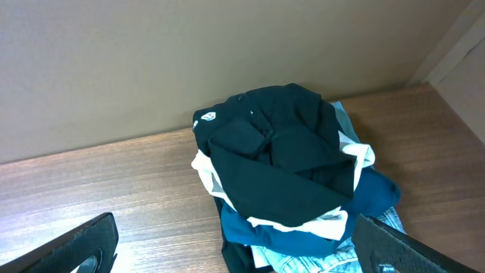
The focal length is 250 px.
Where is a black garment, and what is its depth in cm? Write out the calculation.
Pixel: (267, 133)
Edge pixels: (251, 91), (305, 221)
Size in the image = √((305 − 251)² + (221 − 91)²) = 141 px
Physical size ≈ 20.5 cm
Depth = focal length × physical size ÷ size in the image = 250 × 20.5 ÷ 141 = 36.3 cm
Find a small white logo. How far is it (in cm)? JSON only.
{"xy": [209, 116], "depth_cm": 37.2}
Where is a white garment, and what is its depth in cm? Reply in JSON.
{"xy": [326, 226], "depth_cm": 29.7}
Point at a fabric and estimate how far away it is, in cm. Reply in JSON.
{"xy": [341, 261], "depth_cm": 32.2}
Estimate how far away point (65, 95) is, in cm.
42.8
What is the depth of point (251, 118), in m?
0.354
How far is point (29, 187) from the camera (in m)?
0.520
